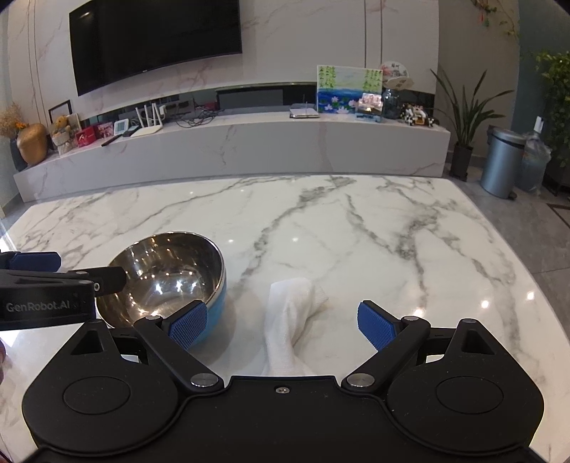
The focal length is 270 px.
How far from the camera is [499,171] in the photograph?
46.61 inches

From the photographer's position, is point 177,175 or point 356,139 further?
point 177,175

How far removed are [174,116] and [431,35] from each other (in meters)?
1.712

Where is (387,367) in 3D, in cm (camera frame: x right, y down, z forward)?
(2.7, 3.4, 6.1)

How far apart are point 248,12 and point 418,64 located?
104.4 centimetres

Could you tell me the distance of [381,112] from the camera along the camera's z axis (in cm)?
127.0

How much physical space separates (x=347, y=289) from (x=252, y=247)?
13.8cm

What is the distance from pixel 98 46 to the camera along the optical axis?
3.377 ft

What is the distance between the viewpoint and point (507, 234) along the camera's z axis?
97.3cm

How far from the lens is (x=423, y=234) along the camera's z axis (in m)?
0.361

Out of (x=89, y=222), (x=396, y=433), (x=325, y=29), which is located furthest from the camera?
(x=325, y=29)

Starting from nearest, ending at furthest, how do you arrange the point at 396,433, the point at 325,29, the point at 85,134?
the point at 396,433 → the point at 325,29 → the point at 85,134

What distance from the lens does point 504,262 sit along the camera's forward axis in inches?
11.83

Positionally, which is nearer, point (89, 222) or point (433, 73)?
point (89, 222)

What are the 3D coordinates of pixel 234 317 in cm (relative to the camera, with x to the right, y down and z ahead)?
(-5.1, 8.1, 26.7)

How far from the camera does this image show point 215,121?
4.548 feet

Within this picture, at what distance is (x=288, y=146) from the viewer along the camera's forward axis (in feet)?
4.472

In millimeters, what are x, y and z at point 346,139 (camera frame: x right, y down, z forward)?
(331, -535, 1318)

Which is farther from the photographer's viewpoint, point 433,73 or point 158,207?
point 433,73

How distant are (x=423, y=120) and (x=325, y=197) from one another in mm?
1258

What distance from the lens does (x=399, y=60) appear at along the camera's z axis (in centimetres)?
121.5

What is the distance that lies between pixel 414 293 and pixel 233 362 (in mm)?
210

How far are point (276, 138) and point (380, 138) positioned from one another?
1.846ft
